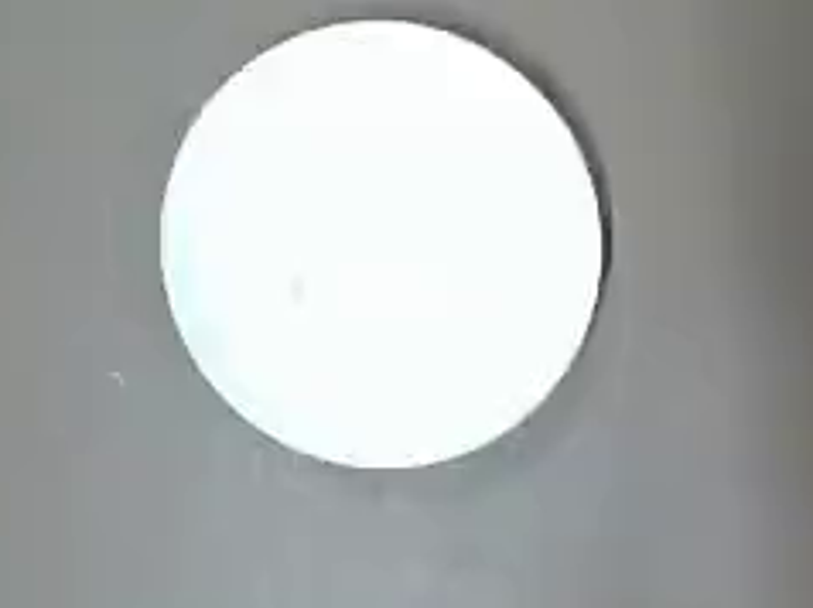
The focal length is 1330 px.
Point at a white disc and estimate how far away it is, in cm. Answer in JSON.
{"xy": [377, 203], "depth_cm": 56.7}
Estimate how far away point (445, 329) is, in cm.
57.5
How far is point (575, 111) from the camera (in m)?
0.56
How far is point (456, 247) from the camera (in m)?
0.57
